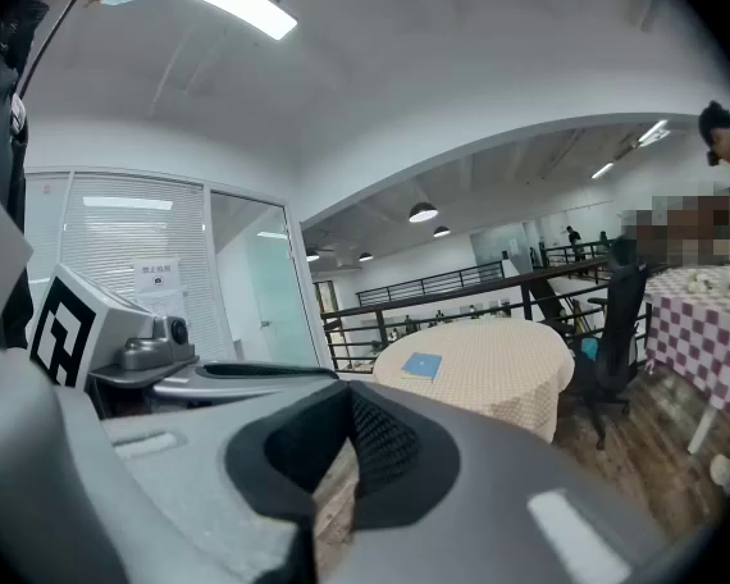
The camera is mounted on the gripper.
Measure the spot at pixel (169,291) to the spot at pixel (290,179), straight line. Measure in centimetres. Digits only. 208.1
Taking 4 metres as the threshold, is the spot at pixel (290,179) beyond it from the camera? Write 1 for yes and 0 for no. 0
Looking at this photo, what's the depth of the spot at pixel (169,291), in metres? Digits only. 1.044
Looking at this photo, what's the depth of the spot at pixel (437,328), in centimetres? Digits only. 150.0
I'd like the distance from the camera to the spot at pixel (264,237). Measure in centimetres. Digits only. 209.3
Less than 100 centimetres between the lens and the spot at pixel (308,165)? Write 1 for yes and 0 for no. 0
